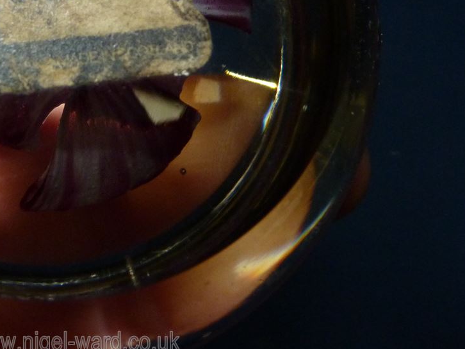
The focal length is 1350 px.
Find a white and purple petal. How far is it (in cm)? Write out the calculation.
Position in the image: (110, 144)
Edges: (20, 204), (179, 99)
Size in the image = sqrt((179 - 20)**2 + (204 - 99)**2) = 191 px
Actual size ~ 1.9 cm
Depth = focal length * actual size / size in the image = 1350 * 1.9 / 191 = 13.4 cm
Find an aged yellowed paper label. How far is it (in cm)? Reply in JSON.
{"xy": [57, 13], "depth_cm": 12.5}
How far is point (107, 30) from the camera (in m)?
0.12
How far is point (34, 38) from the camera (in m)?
0.12
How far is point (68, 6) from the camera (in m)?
0.13
